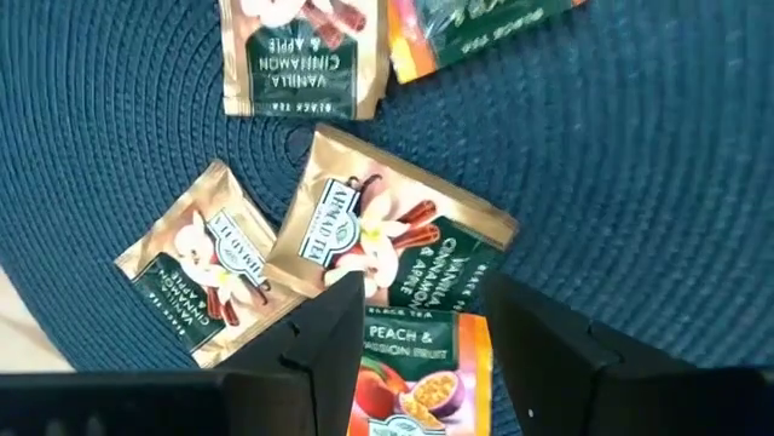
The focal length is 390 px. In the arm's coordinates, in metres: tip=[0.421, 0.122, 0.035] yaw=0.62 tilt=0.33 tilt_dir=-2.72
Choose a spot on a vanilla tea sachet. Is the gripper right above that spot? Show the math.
Vanilla tea sachet: pixel (387, 244)
Where the gripper would land: (452, 247)
Offset right in the image ≈ -0.024 m
Offset up in the image ≈ 0.000 m
Image right, in the arm's axes = (cos(yaw), sin(yaw)) = (cos(0.62), sin(0.62)) = (0.814, 0.581)
Image up, in the arm's axes = (-sin(yaw), cos(yaw)) = (-0.581, 0.814)
Move = offset right * image right + offset up * image up = -0.024 * (0.814, 0.581) + 0.000 * (-0.581, 0.814) = (-0.020, -0.014) m
Goal = tip + move = (0.421, 0.122) + (-0.020, -0.014) = (0.401, 0.108) m
Distance to move = sqrt((-0.020)^2 + (-0.014)^2) = 0.024 m
Lined up (within 0.02 m)? 0.024 >= 0.02, so no
